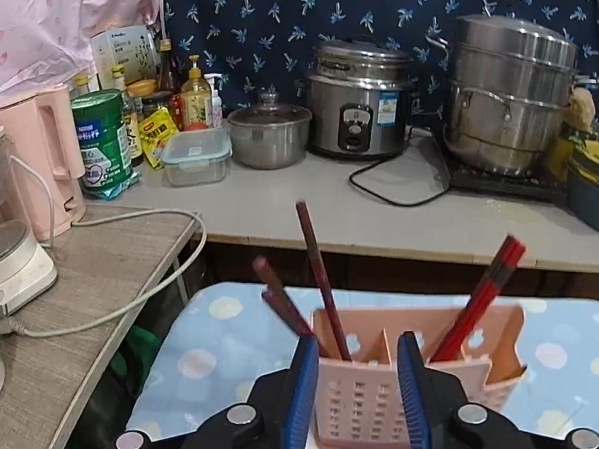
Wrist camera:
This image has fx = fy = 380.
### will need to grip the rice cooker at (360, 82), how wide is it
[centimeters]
22.8 centimeters

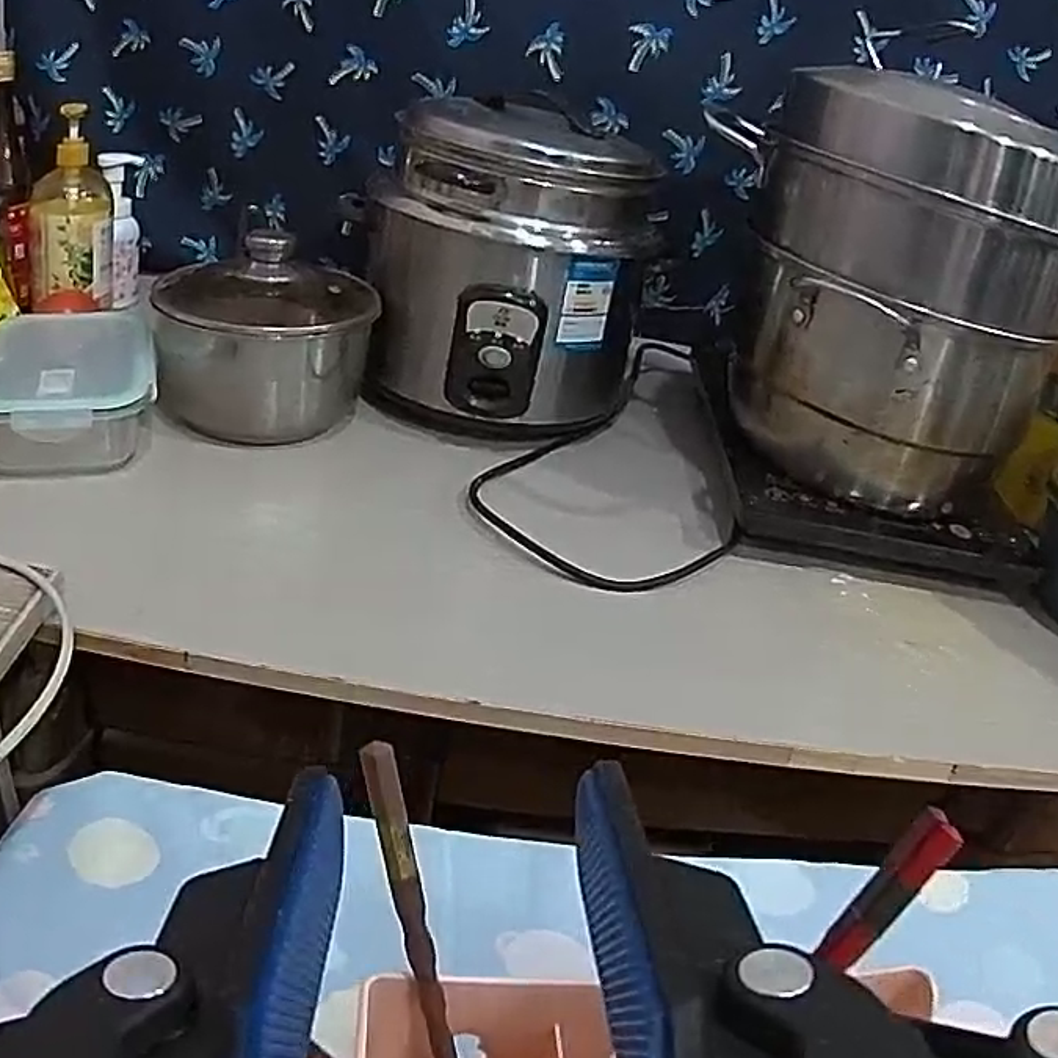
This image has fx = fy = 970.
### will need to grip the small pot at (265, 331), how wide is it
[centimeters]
17.2 centimeters

